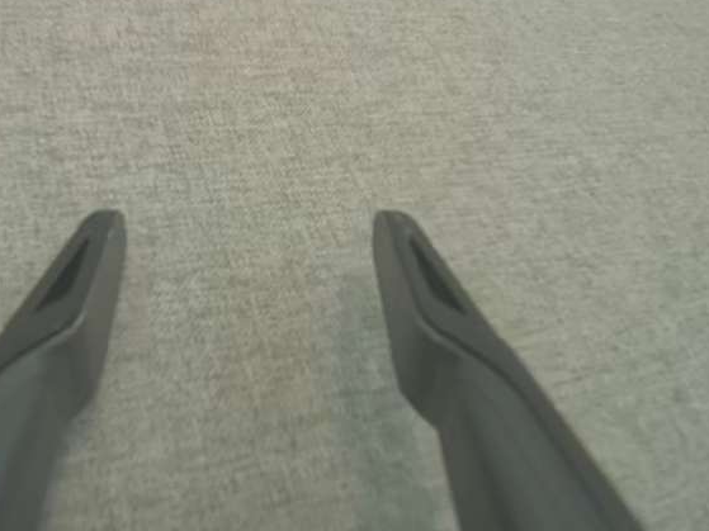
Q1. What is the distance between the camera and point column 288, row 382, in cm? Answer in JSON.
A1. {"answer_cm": 10.2}

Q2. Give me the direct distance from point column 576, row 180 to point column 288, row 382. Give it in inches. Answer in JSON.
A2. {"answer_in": 3.7}

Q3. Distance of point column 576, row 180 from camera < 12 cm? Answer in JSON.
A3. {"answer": false}

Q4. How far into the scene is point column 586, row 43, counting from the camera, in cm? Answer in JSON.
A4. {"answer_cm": 19.8}

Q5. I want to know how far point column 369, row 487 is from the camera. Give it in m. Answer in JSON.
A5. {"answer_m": 0.099}

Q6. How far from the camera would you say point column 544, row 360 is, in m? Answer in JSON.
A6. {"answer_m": 0.125}

